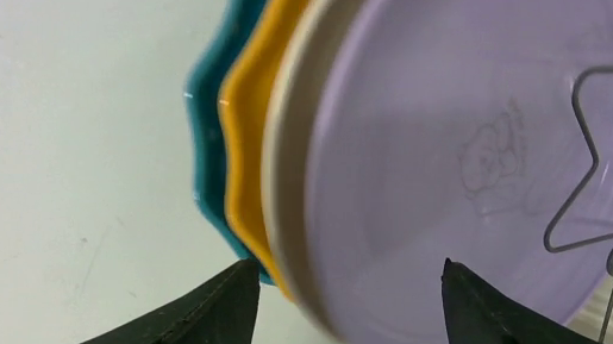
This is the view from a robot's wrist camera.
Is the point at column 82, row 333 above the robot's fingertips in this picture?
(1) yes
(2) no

2

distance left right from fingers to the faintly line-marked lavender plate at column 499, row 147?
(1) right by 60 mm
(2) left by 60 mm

1

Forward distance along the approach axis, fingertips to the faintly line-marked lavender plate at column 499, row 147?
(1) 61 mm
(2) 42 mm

1

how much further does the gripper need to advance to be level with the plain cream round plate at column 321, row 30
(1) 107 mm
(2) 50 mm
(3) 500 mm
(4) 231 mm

2

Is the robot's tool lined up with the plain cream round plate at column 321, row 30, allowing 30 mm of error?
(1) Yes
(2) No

2

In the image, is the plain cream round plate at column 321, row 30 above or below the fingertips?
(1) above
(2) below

1

